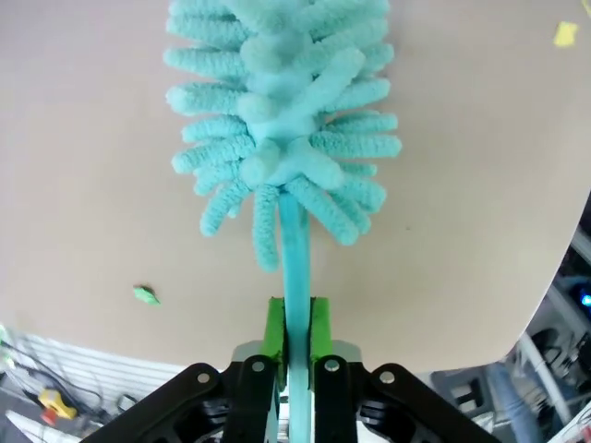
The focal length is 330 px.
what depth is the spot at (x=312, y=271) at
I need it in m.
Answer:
0.265 meters
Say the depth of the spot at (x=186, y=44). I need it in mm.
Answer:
178 millimeters
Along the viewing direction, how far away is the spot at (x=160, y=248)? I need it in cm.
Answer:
25.5 centimeters
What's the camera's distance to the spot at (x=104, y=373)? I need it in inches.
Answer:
23.1 inches
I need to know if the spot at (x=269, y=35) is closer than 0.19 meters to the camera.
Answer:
yes
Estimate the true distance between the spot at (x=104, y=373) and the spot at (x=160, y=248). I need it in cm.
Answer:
53.5 centimeters
